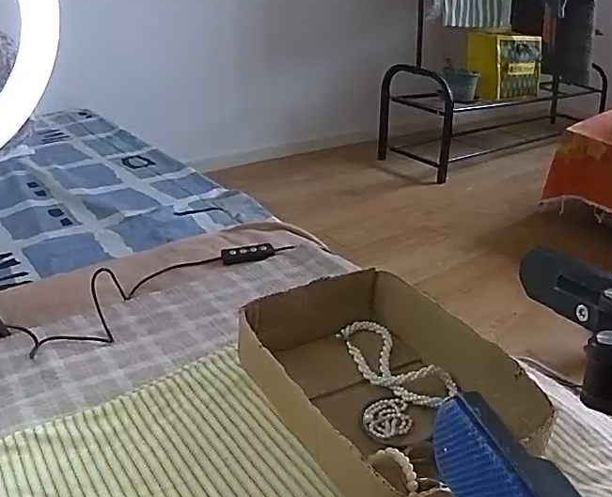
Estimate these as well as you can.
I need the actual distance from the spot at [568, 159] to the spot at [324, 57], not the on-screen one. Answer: 1.01 m
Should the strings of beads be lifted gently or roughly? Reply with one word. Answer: Gently
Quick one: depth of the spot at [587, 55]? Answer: 2.35 m
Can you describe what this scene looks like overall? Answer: It is an indoor room with a wooden floor, a pale wall and a black metal rack at the back. In the foreground, several patterned cloths are spread out, with strings of white beads and a black cable with a small button control among the things on them.
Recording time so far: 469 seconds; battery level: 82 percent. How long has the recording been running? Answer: 469 seconds
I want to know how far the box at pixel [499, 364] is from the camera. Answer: 0.48 m
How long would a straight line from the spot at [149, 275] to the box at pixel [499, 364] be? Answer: 0.43 m
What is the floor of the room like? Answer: The floor is light brown and looks like wood.
